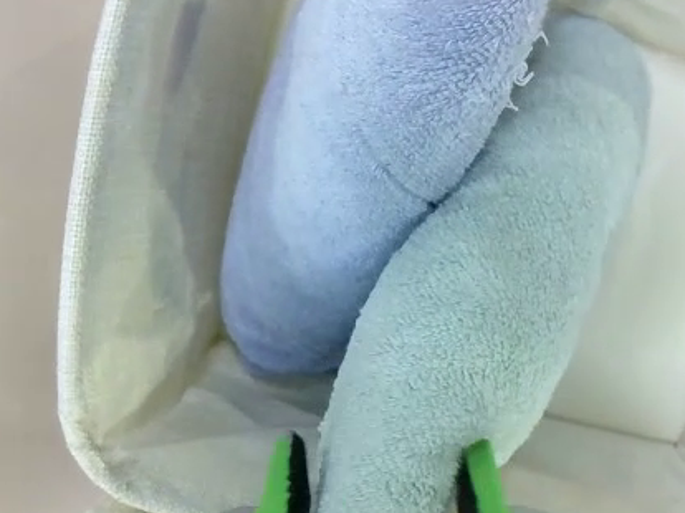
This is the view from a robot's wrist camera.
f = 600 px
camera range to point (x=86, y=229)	159 millimeters.
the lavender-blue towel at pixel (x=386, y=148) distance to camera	158 millimeters.
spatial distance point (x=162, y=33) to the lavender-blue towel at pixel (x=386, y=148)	78 millimeters.
